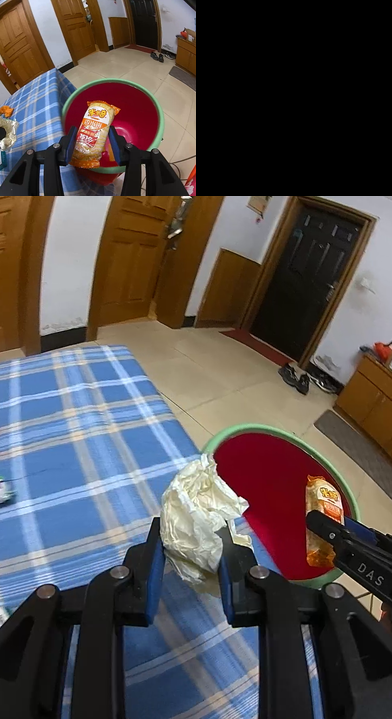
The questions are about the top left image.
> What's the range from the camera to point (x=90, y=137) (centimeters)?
9.9
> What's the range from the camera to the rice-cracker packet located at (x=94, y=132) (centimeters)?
10.2
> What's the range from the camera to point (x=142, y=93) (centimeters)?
22.9
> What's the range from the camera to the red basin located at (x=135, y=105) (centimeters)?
27.7
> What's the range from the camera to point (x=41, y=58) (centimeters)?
140.0
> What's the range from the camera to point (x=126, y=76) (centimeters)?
118.9
